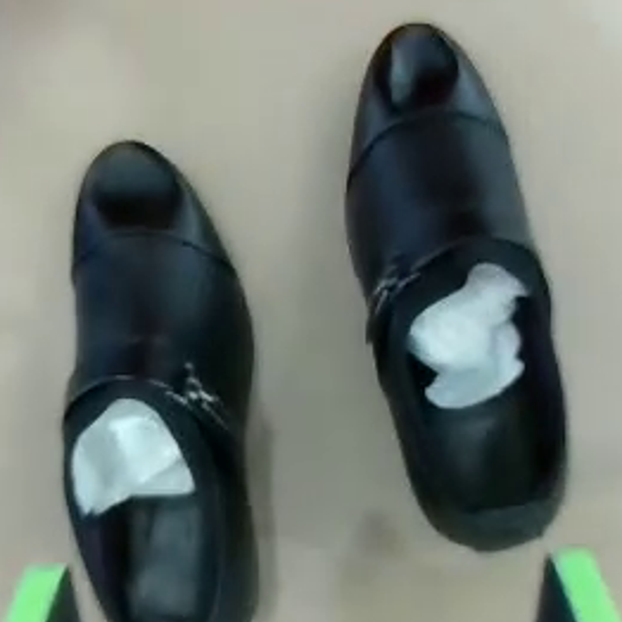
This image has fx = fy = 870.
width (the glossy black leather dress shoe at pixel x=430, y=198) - 8 cm
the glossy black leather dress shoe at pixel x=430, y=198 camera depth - 38 cm
